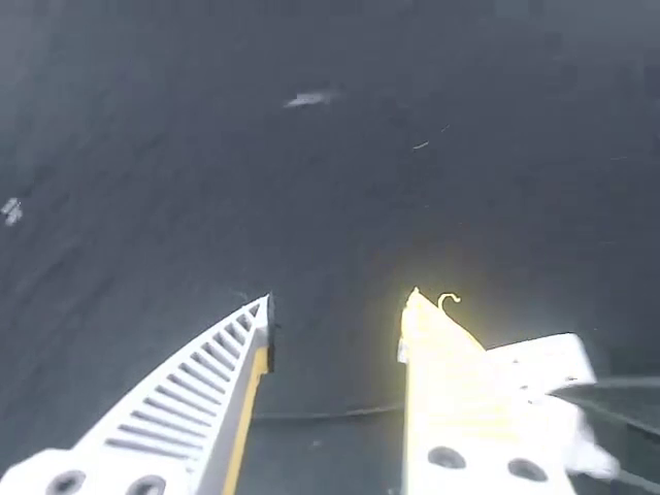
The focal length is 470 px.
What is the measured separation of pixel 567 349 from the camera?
224 mm

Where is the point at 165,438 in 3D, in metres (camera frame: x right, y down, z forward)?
(-0.026, 0.034, 0.080)

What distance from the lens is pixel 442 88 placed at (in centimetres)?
33.0

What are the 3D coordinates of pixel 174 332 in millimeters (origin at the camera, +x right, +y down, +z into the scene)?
(-72, 47, 239)

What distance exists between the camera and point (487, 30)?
0.361 metres

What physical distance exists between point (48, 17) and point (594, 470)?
423 mm

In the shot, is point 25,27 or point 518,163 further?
point 25,27

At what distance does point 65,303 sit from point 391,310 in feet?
0.555

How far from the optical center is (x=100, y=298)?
245mm

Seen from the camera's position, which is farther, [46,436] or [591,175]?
[591,175]

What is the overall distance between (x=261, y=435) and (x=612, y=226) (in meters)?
0.232

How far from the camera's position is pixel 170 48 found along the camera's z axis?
33.7cm

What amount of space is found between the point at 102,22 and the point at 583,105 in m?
0.349

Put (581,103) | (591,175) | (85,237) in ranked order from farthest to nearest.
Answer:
(581,103), (591,175), (85,237)

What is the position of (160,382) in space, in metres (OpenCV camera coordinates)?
(-0.031, 0.028, 0.092)

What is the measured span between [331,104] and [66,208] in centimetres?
17.6

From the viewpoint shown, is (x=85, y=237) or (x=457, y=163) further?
(x=457, y=163)

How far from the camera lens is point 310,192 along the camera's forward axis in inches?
11.13

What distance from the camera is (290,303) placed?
0.248m

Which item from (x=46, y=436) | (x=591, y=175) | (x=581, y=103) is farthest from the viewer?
(x=581, y=103)

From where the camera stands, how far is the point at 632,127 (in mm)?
318

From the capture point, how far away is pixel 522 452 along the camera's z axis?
2.86 inches

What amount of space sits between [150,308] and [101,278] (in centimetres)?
3.2
